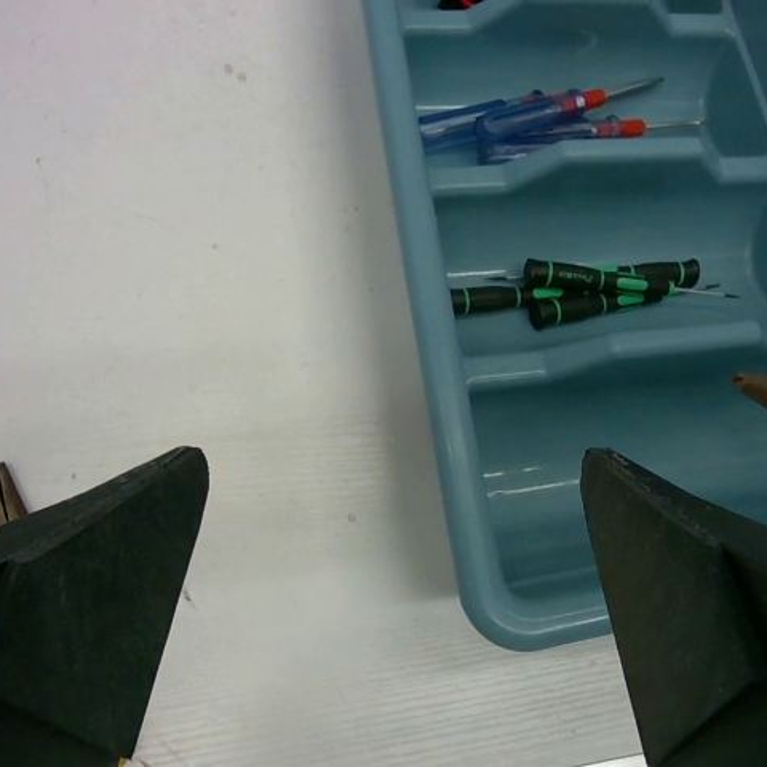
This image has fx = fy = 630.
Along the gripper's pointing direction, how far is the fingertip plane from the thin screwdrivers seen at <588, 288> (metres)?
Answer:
0.217 meters.
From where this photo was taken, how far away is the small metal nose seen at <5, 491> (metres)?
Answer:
0.321 meters.
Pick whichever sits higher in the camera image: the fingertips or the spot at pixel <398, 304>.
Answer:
The spot at pixel <398, 304>.
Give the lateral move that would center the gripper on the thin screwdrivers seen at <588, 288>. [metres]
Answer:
0.115 meters right.
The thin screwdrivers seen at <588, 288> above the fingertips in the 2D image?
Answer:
Yes.
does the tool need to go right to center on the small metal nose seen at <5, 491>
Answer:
No.
